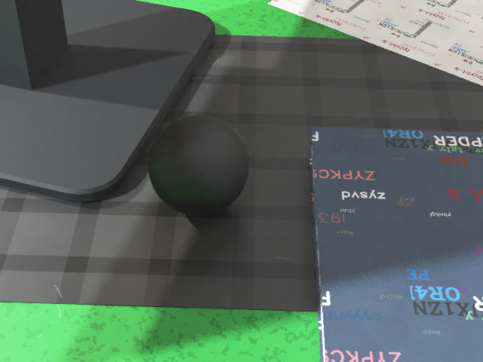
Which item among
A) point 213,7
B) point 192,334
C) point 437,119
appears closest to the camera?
point 192,334

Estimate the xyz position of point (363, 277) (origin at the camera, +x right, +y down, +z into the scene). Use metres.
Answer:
(0.061, 0.049, 0.403)

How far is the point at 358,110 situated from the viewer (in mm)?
542

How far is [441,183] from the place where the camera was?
0.46 m

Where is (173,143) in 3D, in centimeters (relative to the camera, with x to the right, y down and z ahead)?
(-3.7, -2.0, 42.9)

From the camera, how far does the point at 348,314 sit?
38.5cm

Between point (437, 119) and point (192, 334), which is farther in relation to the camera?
point (437, 119)

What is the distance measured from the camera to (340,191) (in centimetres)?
45.1

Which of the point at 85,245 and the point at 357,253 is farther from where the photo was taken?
the point at 85,245

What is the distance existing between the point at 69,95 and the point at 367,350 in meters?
0.27

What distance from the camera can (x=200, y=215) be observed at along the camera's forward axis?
1.467 feet

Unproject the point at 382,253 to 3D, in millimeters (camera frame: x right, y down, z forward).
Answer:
(73, 38, 416)

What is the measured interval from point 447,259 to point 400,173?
6.9 centimetres

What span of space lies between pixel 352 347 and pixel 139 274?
0.402 ft

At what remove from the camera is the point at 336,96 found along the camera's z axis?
55.3cm

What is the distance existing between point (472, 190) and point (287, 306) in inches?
5.09

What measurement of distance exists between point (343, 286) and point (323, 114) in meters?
0.17

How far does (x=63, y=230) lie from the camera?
45.1 cm

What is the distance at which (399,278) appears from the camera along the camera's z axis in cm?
40.3

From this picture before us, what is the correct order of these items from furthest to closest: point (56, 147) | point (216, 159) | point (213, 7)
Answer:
1. point (213, 7)
2. point (56, 147)
3. point (216, 159)

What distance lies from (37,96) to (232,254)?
0.18m

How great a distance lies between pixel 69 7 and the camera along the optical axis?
61.6cm
